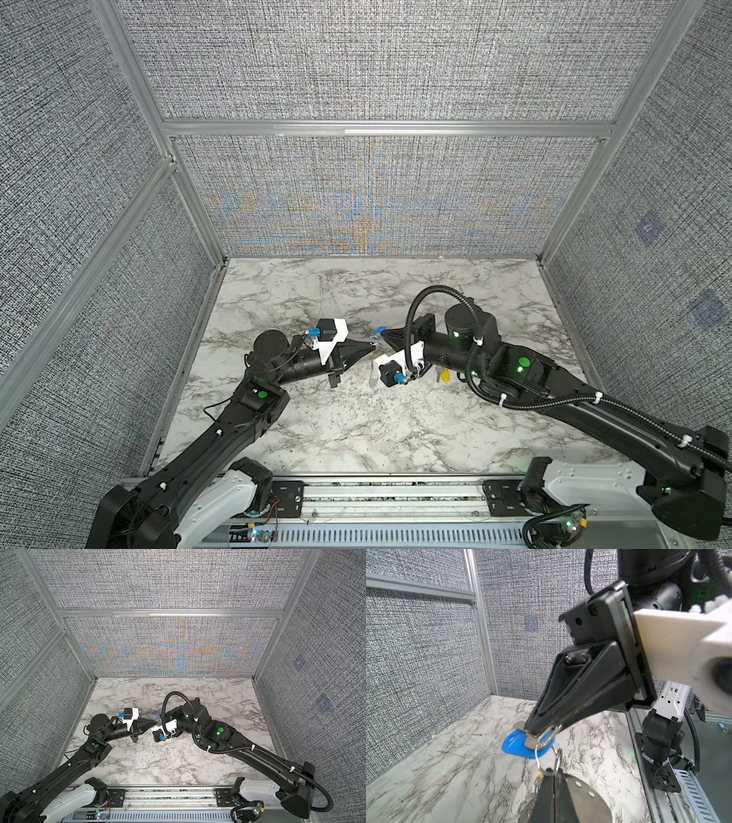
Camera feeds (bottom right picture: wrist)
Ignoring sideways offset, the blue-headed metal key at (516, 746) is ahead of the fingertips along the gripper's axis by 18mm.
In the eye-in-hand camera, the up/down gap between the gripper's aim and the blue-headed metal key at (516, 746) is 7mm up.
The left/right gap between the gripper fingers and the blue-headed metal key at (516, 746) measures 24mm to the left.
